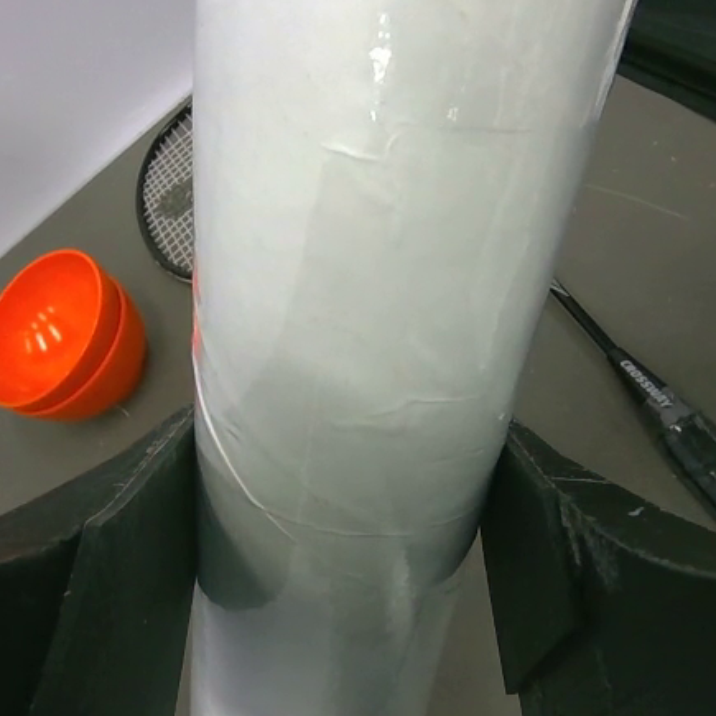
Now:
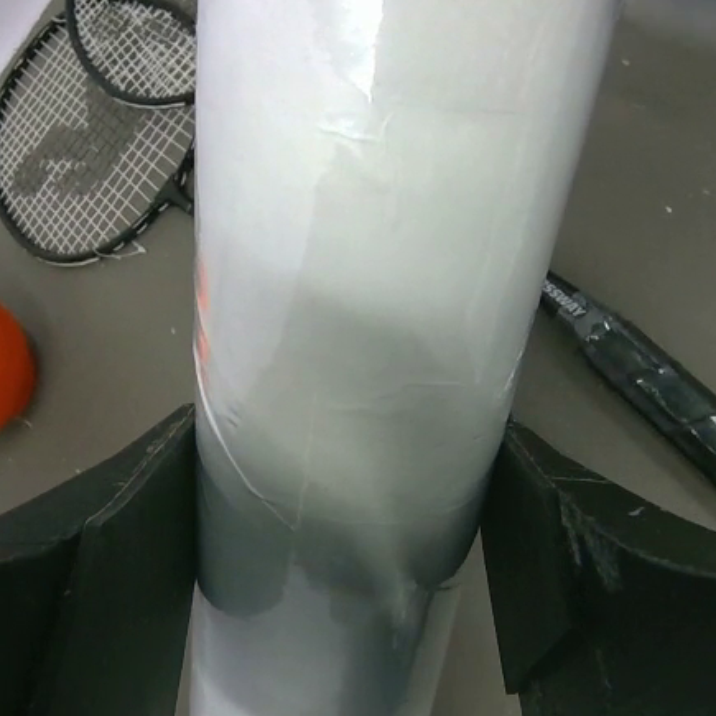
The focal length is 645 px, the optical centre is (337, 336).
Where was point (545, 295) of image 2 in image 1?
[636, 383]
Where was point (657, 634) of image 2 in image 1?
on the gripper
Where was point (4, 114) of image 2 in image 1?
[162, 148]
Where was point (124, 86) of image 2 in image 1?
hidden
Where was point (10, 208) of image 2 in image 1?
[151, 225]
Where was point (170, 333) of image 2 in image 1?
hidden
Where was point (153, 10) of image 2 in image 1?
hidden
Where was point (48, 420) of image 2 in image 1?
[146, 413]
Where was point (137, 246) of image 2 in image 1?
hidden
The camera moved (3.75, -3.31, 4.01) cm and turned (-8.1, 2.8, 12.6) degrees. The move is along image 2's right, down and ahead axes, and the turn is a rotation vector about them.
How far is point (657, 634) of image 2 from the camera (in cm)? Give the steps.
In image 1: it moves with the camera, so can't triangulate
Depth by eye ≈ 6.0 cm
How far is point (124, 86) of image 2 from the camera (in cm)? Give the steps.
In image 1: hidden, so can't triangulate
Depth by eye ≈ 44.3 cm
